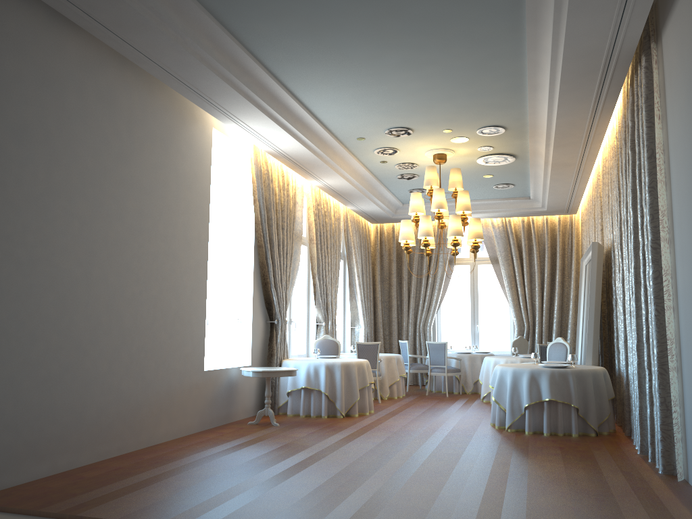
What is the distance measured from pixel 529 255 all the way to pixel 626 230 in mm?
7151

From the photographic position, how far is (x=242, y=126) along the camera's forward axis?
8192 mm

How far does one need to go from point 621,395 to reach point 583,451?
2.08 metres

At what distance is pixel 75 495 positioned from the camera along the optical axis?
4.69m

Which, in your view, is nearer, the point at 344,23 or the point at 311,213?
the point at 344,23

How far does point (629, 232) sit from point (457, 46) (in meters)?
2.94

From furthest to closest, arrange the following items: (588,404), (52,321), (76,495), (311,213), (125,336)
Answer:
(311,213) > (588,404) > (125,336) > (52,321) > (76,495)

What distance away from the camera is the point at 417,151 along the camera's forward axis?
10126 mm

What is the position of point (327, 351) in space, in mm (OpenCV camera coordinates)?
(-339, 1669, 10923)

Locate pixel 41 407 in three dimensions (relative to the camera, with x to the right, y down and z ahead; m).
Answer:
(-2.66, 1.30, 5.24)

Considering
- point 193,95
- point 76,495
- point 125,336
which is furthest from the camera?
point 193,95

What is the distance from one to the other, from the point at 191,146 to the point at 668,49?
5.43 meters

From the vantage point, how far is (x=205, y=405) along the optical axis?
784 centimetres

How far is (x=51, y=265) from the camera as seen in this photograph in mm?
5387

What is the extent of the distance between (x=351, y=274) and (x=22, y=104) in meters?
9.44

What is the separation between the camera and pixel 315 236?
11446 millimetres

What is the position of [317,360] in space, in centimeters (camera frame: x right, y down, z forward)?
(-45, 158, 940)

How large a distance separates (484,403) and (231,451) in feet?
19.6

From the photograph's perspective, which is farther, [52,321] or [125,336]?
[125,336]

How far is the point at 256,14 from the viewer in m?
5.78

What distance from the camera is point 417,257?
15019mm

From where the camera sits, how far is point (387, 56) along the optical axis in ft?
21.8

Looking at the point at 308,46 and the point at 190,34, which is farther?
the point at 308,46
